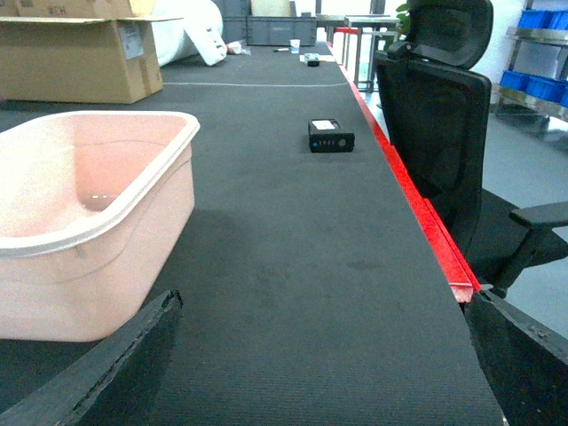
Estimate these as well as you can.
Q: How far into the scene is the surface at 296,325, counting from the camera? Measure in cm. Reply in plain English.
A: I'd say 37.1 cm.
Q: What's the distance to the surface at 188,212 from the camera position? Measure in cm. Reply in plain English.
A: Estimated at 51.8 cm.
Q: Estimate the distance from the camera to the surface at 396,373. Measure in cm. Reply in plain English.
A: Its depth is about 32.6 cm.
